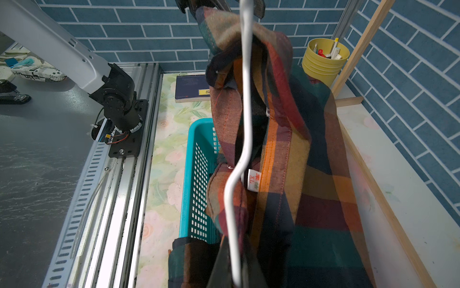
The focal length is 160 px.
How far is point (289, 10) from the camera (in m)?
0.56
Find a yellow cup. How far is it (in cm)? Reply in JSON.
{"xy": [321, 68], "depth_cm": 45.4}
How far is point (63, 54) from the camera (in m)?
0.28
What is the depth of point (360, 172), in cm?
44.1
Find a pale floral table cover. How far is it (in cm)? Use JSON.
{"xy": [178, 115], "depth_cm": 51.2}
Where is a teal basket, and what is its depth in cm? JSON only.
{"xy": [197, 225], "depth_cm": 28.4}
